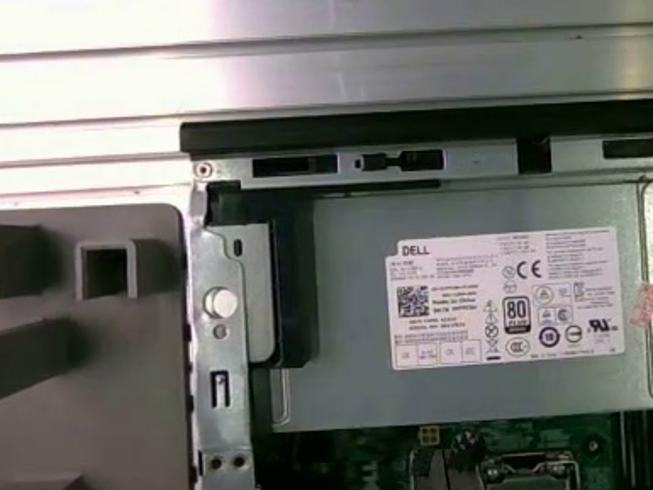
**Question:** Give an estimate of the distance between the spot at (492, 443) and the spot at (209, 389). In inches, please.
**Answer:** 7.8 in

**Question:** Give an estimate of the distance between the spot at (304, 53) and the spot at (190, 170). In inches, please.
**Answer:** 7.3 in

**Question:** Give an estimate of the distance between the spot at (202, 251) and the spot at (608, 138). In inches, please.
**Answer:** 5.2 in

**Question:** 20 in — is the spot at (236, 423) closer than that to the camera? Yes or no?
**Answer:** Yes

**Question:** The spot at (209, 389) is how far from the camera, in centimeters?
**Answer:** 21.4 cm

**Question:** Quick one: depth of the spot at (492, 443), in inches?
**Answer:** 14.0 in

